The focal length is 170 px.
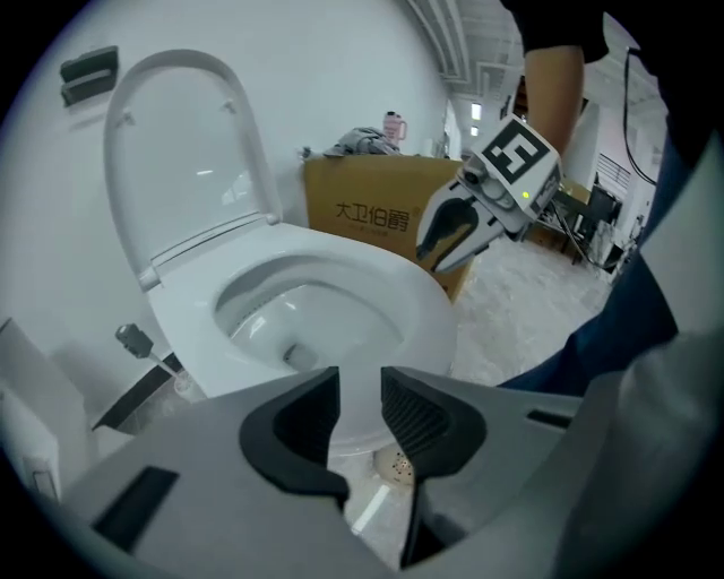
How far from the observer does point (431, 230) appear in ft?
0.665

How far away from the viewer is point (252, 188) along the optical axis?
1.262 ft

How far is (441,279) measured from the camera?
24.81 inches

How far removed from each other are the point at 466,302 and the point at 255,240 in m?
0.978

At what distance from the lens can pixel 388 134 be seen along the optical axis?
2.191 ft

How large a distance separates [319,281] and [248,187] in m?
0.332

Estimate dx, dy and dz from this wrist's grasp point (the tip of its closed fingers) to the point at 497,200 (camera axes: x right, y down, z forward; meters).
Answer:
(0.136, -0.145, 0.028)

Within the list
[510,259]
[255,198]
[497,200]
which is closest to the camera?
[497,200]

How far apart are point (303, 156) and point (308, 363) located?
0.799 meters

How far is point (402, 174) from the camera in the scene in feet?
1.649

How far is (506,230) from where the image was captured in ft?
0.462

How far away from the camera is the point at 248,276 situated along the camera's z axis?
31.3 cm

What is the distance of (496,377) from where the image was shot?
20.42 inches

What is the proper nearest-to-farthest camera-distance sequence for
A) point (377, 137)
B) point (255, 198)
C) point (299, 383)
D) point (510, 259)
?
point (299, 383), point (255, 198), point (377, 137), point (510, 259)

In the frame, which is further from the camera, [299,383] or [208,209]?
[208,209]

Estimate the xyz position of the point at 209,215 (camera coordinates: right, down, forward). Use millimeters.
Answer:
(-355, -174, 312)

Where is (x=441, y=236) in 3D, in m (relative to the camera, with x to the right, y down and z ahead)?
(0.116, -0.073, 0.222)

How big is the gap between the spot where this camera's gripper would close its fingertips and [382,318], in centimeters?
21.6

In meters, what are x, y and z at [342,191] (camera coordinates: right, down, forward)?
(-0.070, -0.403, 0.654)

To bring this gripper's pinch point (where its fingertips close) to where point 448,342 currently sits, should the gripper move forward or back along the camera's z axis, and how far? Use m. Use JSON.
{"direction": "forward", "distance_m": 0.073}

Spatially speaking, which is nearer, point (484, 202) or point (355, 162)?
point (484, 202)

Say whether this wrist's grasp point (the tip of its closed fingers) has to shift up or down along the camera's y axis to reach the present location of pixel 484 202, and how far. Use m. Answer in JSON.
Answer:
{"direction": "up", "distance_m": 0.148}

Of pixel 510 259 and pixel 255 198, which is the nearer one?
pixel 255 198

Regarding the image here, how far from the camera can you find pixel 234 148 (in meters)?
0.308

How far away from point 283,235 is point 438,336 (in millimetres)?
382

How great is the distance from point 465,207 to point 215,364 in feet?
1.092

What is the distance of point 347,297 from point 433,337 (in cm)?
21.0
